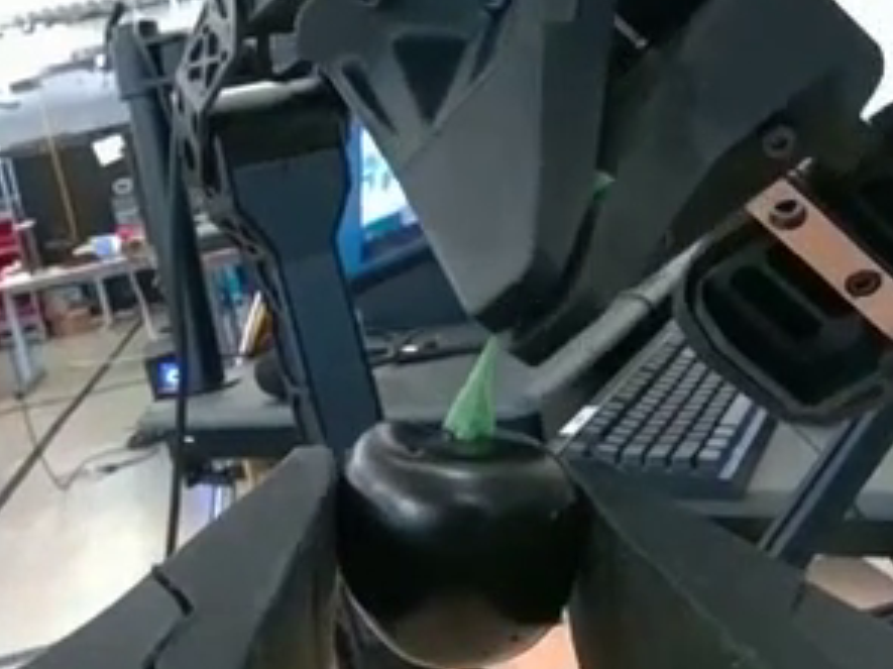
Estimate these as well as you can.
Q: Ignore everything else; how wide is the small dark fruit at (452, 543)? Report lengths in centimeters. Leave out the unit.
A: 2.3
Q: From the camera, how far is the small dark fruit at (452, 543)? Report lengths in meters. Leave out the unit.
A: 0.086
